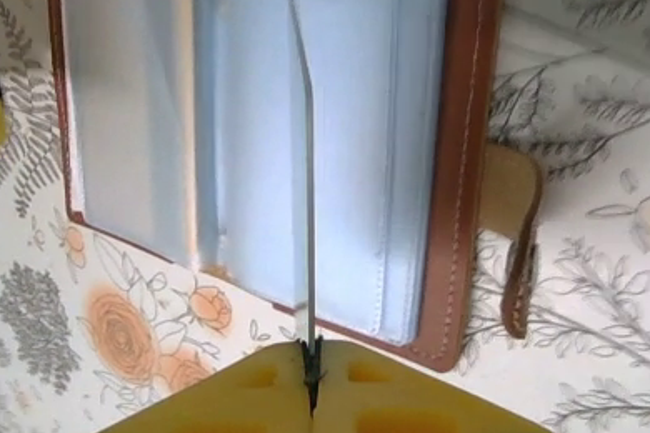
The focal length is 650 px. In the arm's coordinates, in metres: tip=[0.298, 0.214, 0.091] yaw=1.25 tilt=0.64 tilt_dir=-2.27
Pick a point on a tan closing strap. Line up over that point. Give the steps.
Tan closing strap: at (510, 194)
Going straight down, the gripper lands at: (492, 215)
Offset right in the image ≈ 0.003 m
Offset up in the image ≈ 0.006 m
Image right, in the arm's axes = (cos(yaw), sin(yaw)) = (cos(1.25), sin(1.25)) = (0.315, 0.949)
Image up, in the arm's axes = (-sin(yaw), cos(yaw)) = (-0.949, 0.315)
Move = offset right · image right + offset up · image up = 0.003 · (0.315, 0.949) + 0.006 · (-0.949, 0.315) = (-0.005, 0.005) m
Target = tip + move = (0.298, 0.214) + (-0.005, 0.005) = (0.293, 0.219) m
Length of the move = √((-0.005)² + 0.005²) = 0.007 m
Lined up before moving (within 0.02 m)? 0.007 < 0.02, so yes
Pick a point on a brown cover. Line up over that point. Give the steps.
Brown cover: at (474, 2)
Going straight down, the gripper lands at: (492, 215)
Offset right in the image ≈ -0.005 m
Offset up in the image ≈ 0.051 m
Image right, in the arm's axes = (cos(yaw), sin(yaw)) = (cos(1.25), sin(1.25)) = (0.315, 0.949)
Image up, in the arm's axes = (-sin(yaw), cos(yaw)) = (-0.949, 0.315)
Move = offset right · image right + offset up · image up = -0.005 · (0.315, 0.949) + 0.051 · (-0.949, 0.315) = (-0.050, 0.011) m
Target = tip + move = (0.298, 0.214) + (-0.050, 0.011) = (0.248, 0.225) m
Length of the move = √((-0.050)² + 0.011²) = 0.051 m
Lined up before moving (within 0.02 m)? 0.051 ≥ 0.02, so no
